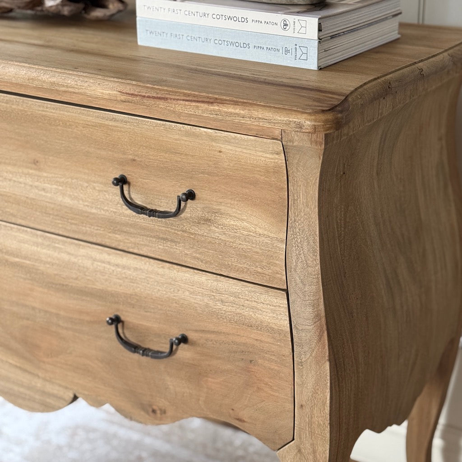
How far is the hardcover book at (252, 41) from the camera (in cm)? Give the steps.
Endpoints: (138, 40), (397, 38)
Actual size: about 38.7 cm
Size in pixels = sqrt((397 - 138)^2 + (40 - 38)^2) = 259 px
Focal length: about 1250 px
Depth = focal length * actual size / size in pixels = 1250 * 38.7 / 259 = 186.8 cm
